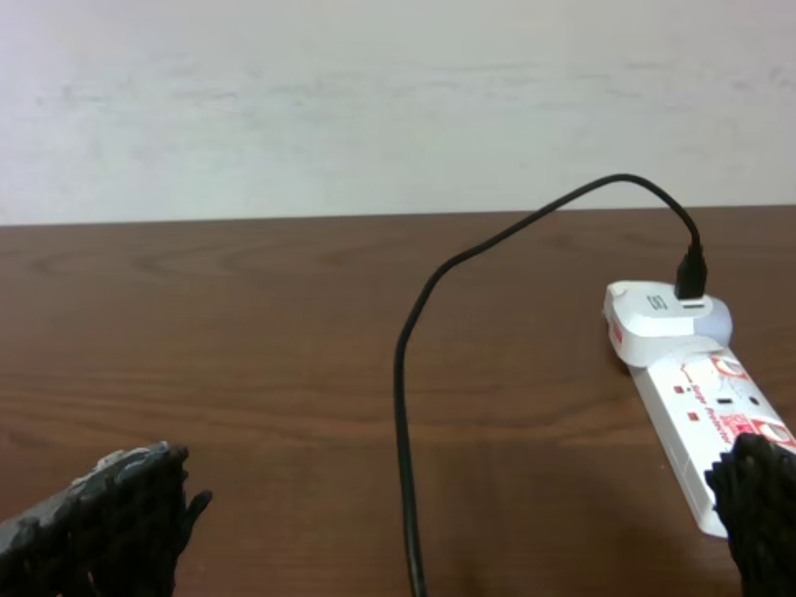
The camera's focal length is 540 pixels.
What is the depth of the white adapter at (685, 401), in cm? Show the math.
Physical span ~ 6.5 cm
Edge pixels: (651, 418), (745, 373)
Span in pixels = sqrt((745 - 651)**2 + (418 - 373)**2) = 104 px
Depth = focal length * physical span / span in pixels = 540 * 6.5 / 104 = 33.8 cm
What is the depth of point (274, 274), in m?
0.506
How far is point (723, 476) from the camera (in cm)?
9.4
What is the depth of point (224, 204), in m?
0.622
